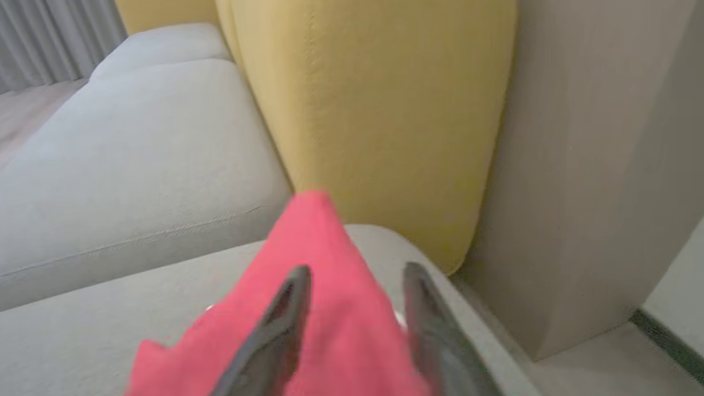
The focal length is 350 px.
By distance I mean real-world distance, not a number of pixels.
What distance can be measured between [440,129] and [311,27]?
0.204 metres

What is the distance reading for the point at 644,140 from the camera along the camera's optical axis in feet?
1.219

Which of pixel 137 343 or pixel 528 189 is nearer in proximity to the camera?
pixel 137 343

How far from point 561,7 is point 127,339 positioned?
1.830ft

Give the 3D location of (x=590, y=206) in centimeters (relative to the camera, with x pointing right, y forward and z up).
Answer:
(30.0, 43.7, -1.0)

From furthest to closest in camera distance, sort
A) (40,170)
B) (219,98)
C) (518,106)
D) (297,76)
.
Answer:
(219,98) → (40,170) → (518,106) → (297,76)

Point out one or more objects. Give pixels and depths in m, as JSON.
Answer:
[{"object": "yellow backrest", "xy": [372, 91], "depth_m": 0.432}, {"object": "beige wall panel", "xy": [592, 140], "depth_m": 0.416}]

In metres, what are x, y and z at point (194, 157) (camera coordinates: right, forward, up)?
(-0.274, 0.620, 0.069)

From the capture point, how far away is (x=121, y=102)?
35.46 inches

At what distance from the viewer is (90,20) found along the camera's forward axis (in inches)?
110.04

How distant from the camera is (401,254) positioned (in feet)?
1.264

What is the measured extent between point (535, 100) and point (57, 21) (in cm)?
354.1

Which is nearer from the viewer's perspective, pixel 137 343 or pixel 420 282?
pixel 420 282

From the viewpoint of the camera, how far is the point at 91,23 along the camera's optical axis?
2802 millimetres

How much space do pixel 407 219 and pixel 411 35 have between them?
25.4 centimetres

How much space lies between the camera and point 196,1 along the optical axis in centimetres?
221.5

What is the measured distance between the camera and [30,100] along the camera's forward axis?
97.60 inches

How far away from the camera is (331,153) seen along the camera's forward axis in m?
0.466
